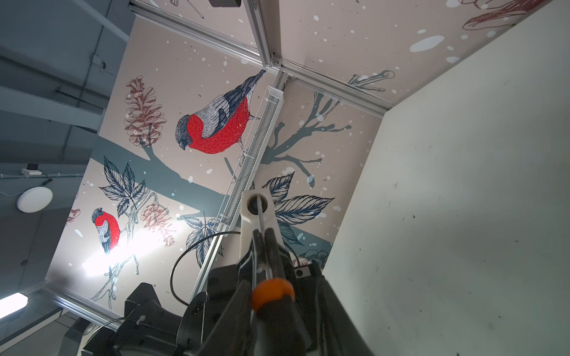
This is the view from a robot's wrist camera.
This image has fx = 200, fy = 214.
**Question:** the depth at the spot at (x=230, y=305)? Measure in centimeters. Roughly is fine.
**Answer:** approximately 8 cm

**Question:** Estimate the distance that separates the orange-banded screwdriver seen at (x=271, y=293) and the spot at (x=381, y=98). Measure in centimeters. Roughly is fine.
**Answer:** approximately 69 cm

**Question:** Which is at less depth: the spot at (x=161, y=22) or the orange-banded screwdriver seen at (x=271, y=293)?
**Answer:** the orange-banded screwdriver seen at (x=271, y=293)

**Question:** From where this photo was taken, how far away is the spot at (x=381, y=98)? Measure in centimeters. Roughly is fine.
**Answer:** approximately 63 cm

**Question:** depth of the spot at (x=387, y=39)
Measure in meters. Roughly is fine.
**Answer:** approximately 0.42 m

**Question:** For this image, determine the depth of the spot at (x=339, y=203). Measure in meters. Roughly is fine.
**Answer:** approximately 0.70 m

